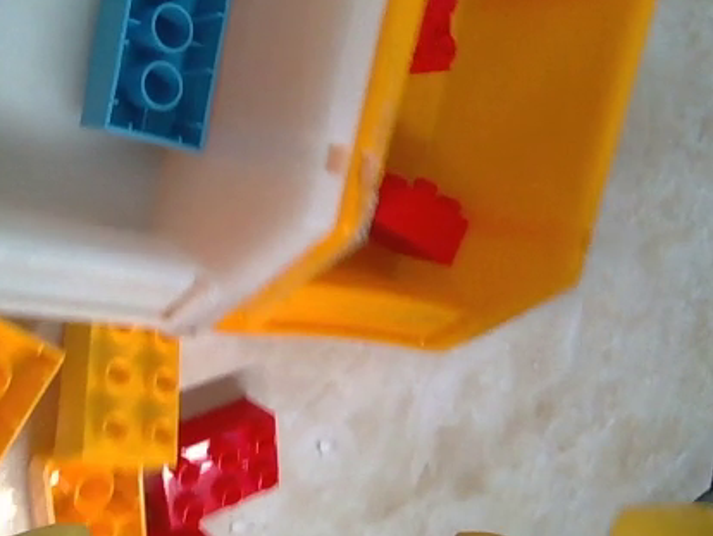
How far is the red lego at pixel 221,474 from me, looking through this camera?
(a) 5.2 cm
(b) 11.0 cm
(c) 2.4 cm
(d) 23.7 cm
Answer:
(d) 23.7 cm
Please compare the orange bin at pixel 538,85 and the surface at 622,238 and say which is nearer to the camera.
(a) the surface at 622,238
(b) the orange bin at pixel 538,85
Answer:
(b) the orange bin at pixel 538,85
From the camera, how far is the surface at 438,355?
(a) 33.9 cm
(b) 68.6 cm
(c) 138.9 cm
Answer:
(a) 33.9 cm
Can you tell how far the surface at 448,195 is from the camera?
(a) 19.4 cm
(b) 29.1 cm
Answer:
(b) 29.1 cm
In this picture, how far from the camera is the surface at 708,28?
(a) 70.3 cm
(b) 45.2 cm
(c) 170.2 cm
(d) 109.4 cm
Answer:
(b) 45.2 cm
